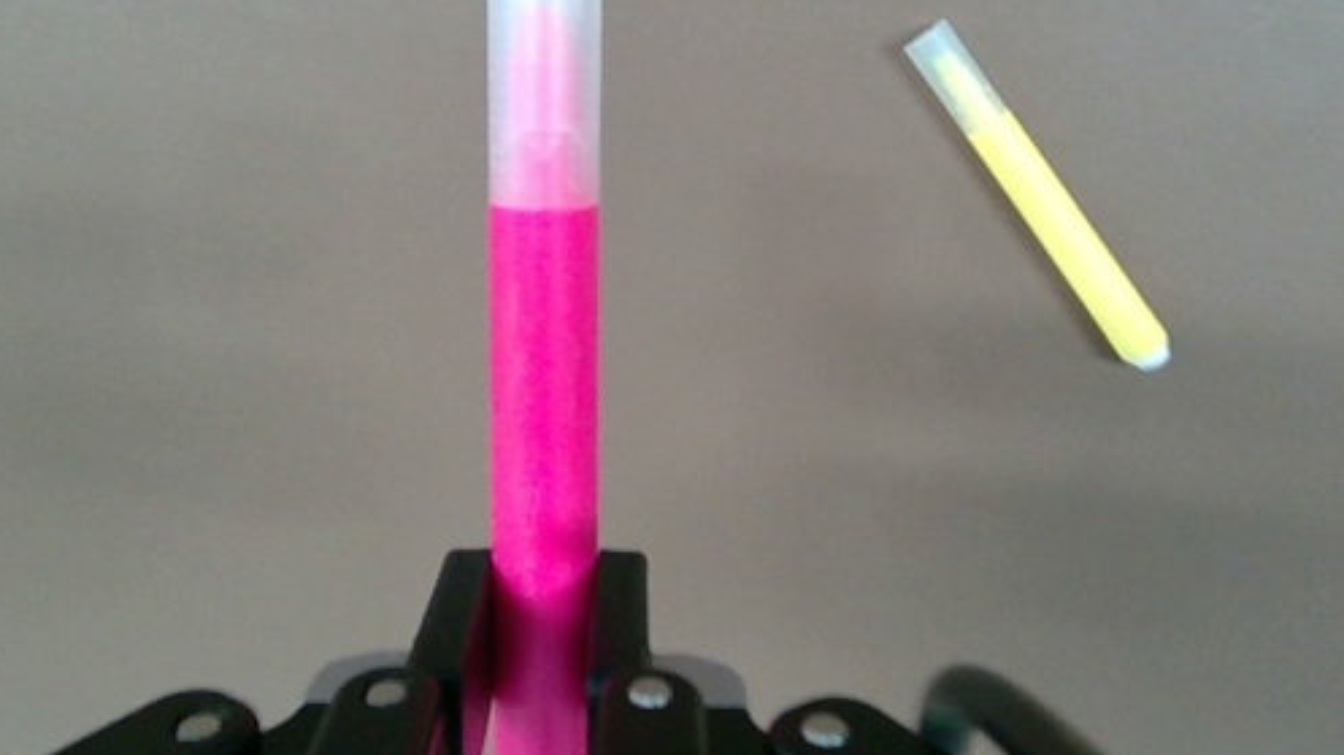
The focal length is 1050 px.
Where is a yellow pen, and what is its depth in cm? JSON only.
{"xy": [939, 55], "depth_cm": 32.5}
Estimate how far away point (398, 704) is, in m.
0.115
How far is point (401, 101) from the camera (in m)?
0.346
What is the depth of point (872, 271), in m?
0.344
